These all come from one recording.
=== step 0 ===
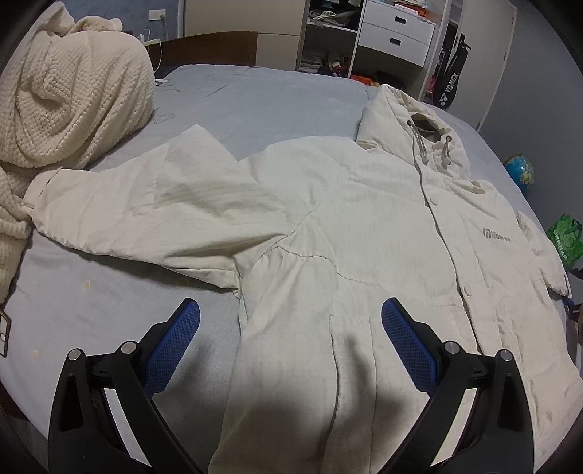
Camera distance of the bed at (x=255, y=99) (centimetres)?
50.9 cm
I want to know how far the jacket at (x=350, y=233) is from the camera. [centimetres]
21.5 cm
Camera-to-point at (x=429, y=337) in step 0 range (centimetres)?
7.1 cm
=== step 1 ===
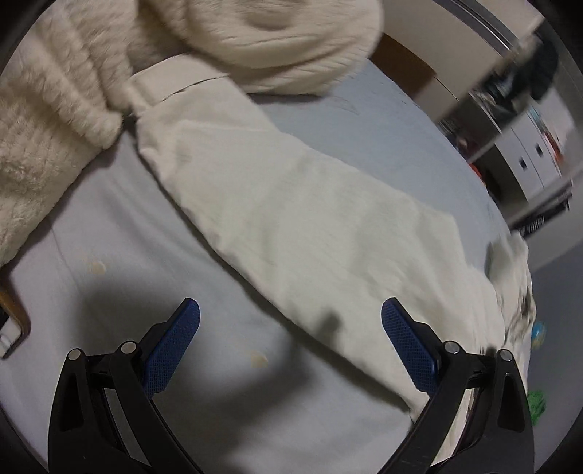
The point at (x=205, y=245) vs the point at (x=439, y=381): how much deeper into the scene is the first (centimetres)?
9.6 cm
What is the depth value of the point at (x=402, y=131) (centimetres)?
46.5 cm
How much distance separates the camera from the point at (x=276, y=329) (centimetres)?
14.6 cm
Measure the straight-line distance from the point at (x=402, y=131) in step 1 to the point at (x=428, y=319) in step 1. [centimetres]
47.8 cm
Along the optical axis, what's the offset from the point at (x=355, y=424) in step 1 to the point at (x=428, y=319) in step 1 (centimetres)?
3.5 cm
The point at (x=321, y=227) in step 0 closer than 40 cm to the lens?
yes
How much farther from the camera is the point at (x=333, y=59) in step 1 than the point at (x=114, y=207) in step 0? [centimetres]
3.9 cm
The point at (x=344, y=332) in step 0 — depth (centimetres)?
14.2 cm
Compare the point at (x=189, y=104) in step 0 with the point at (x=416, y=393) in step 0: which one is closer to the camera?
the point at (x=416, y=393) in step 0
